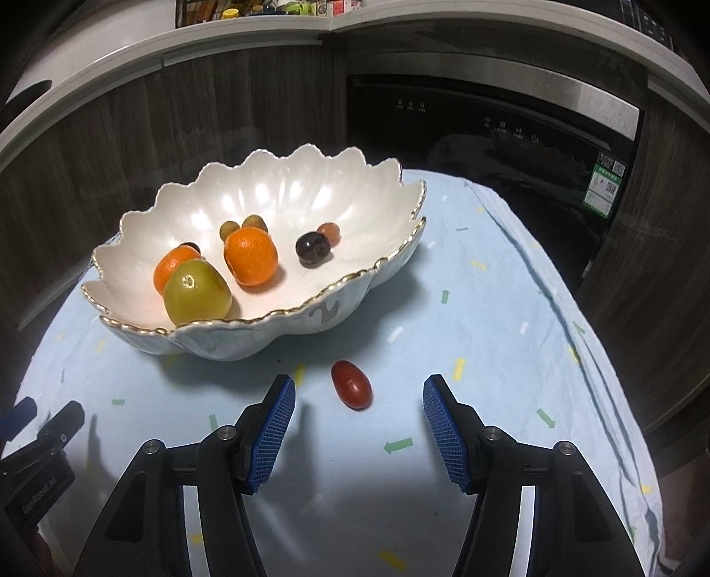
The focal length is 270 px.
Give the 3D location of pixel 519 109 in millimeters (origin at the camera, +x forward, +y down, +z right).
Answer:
(266, -285, 234)

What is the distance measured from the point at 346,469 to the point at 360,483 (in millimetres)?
10

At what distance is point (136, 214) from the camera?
201 millimetres

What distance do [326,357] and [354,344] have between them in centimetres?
2.0

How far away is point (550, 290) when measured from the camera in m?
0.196

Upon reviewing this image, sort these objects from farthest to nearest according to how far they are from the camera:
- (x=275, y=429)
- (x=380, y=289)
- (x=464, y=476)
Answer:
(x=380, y=289)
(x=275, y=429)
(x=464, y=476)

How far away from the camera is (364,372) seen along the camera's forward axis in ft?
0.516

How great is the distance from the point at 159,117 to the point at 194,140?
9.8 cm

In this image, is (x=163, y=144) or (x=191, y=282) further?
(x=163, y=144)

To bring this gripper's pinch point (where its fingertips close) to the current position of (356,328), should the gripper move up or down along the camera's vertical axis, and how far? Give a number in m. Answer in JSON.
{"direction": "up", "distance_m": 0.022}

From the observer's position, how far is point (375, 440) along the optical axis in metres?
0.128

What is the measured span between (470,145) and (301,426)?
46.4 centimetres

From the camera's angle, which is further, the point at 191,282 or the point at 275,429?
the point at 191,282

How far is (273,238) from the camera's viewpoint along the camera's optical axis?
9.95 inches

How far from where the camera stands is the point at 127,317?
0.444 feet

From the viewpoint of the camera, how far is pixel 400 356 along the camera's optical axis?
6.46 inches

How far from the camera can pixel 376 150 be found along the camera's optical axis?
545 millimetres

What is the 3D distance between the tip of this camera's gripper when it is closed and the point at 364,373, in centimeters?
2.8

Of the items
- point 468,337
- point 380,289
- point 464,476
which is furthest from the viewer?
point 380,289

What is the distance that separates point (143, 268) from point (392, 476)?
0.850ft

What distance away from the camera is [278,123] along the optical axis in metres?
0.498

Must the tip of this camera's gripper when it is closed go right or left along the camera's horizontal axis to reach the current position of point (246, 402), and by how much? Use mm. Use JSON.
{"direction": "left", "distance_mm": 66}

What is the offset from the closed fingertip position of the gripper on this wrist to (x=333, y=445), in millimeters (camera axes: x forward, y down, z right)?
(-3, 35, -14)

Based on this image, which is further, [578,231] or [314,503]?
[578,231]

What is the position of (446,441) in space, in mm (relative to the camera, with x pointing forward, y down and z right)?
(85, 48, 31)

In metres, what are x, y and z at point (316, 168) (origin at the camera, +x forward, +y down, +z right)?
(0.280, -0.156, -0.048)

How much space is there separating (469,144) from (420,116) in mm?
116
